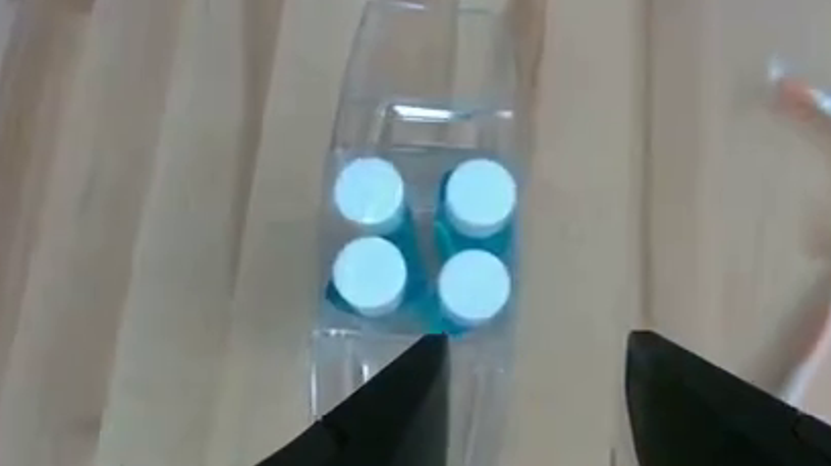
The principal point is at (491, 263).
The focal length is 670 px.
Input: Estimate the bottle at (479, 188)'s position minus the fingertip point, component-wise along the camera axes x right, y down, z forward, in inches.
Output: (-0.5, -1.6, 4.3)
